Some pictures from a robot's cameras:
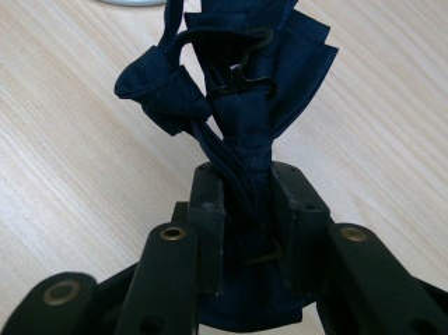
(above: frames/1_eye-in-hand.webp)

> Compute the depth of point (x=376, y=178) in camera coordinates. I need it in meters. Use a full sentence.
From the viewpoint of this photo, point (x=376, y=178) is 0.19 m away.
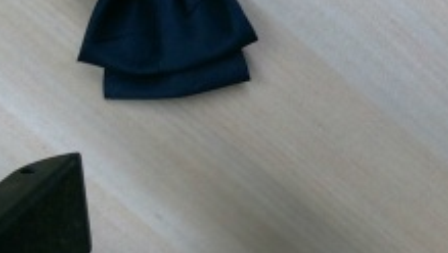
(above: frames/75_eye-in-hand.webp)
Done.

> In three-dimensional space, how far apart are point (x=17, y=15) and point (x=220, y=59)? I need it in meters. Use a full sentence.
The straight-line distance between point (x=17, y=15) and point (x=220, y=59) is 0.07 m.
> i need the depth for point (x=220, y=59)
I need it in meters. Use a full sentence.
The picture puts point (x=220, y=59) at a depth of 0.15 m.
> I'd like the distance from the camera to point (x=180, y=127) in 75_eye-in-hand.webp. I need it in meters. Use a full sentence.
Point (x=180, y=127) in 75_eye-in-hand.webp appears at a camera distance of 0.15 m.
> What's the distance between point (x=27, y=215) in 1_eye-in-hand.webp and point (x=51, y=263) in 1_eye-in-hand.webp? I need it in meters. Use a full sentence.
The distance of point (x=27, y=215) in 1_eye-in-hand.webp from point (x=51, y=263) in 1_eye-in-hand.webp is about 0.03 m.
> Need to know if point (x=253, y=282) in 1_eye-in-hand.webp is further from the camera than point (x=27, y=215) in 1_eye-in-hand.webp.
no
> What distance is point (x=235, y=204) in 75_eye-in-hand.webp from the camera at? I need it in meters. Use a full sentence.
Measured from the camera, point (x=235, y=204) in 75_eye-in-hand.webp is 0.15 m away.
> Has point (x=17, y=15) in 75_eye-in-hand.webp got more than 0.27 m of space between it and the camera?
no
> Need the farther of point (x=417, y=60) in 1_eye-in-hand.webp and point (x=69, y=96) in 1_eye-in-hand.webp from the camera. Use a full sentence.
Between point (x=417, y=60) in 1_eye-in-hand.webp and point (x=69, y=96) in 1_eye-in-hand.webp, the more distant from the lens is point (x=417, y=60) in 1_eye-in-hand.webp.
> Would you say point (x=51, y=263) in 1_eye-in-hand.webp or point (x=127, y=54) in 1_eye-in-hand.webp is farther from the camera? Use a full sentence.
Comparing how far point (x=51, y=263) in 1_eye-in-hand.webp and point (x=127, y=54) in 1_eye-in-hand.webp are from the camera, the farther is point (x=127, y=54) in 1_eye-in-hand.webp.
